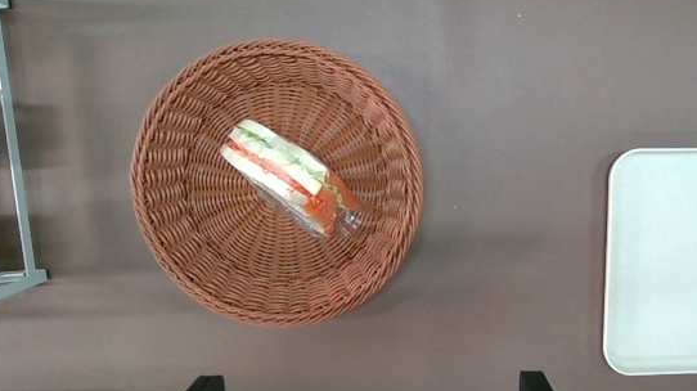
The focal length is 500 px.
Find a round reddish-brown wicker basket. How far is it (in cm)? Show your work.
Position in the image: (235, 254)
Edge pixels: (131, 182), (422, 182)
Span in the image = 422 - 131 = 291 px
Physical span ~ 29.3 cm
Depth = focal length * physical span / span in the image = 500 * 29.3 / 291 = 50.3 cm
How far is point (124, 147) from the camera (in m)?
0.550
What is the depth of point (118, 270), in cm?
56.4
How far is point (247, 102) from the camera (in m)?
0.537
